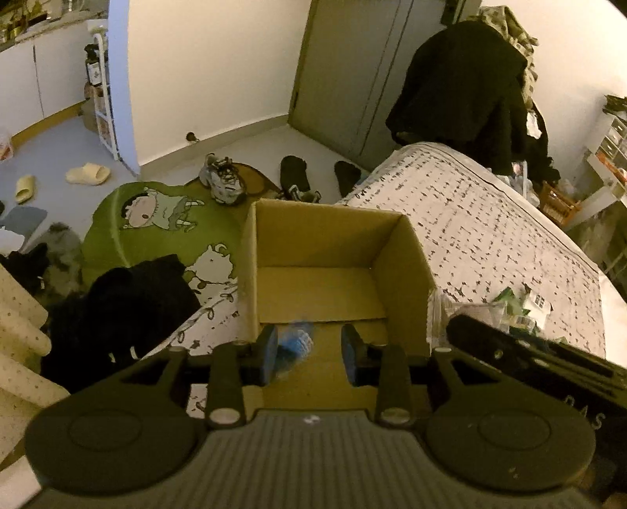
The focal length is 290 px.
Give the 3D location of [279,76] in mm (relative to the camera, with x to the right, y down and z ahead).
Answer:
(-163, -940, 1258)

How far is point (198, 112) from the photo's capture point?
106.4 cm

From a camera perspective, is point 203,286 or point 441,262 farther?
point 203,286

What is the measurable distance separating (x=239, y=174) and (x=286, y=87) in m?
0.697

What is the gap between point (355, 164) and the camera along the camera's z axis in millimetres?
1415

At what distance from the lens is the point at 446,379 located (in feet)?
0.236

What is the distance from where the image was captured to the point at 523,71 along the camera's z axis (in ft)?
1.635

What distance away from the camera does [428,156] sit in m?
0.581

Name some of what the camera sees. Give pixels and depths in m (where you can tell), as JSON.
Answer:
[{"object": "small blue-and-clear snack packet", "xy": [294, 344]}, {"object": "open cardboard box", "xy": [408, 250], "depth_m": 0.271}]

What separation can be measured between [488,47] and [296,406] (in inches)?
32.00

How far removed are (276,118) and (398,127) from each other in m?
0.932

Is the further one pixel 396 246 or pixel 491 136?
pixel 491 136

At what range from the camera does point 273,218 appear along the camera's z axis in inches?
10.33

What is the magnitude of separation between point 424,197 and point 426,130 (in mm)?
303

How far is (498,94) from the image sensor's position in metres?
0.487

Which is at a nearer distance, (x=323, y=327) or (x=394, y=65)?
(x=323, y=327)

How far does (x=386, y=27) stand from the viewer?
0.927 meters

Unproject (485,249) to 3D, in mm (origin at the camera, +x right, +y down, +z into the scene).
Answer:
(295, -21, 431)
